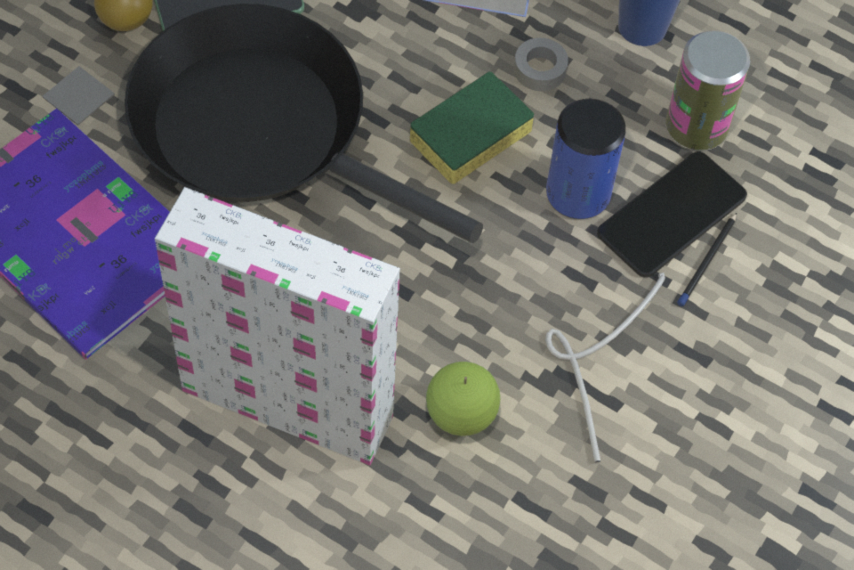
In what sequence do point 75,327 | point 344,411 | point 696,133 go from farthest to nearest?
point 696,133, point 75,327, point 344,411

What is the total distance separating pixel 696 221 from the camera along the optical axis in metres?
1.802

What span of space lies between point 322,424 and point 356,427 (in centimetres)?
4.0

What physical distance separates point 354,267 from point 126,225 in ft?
1.321

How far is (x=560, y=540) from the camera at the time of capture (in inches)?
64.37

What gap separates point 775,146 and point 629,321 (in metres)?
0.268

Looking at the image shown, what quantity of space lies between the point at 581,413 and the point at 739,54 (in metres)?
0.388

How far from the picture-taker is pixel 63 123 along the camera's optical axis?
72.04 inches

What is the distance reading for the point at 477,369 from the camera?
5.425 ft

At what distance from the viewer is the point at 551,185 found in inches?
70.45

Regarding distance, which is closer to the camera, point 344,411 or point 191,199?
point 191,199

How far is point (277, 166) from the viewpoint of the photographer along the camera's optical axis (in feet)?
5.976

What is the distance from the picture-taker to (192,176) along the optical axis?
1812 mm

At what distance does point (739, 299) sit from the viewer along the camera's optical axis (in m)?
1.768

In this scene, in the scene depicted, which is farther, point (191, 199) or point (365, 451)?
point (365, 451)

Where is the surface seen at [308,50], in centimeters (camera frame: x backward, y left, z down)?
(-187.8, 12.4, -24.5)

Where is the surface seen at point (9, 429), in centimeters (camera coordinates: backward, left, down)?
(-167.0, 38.8, 13.4)
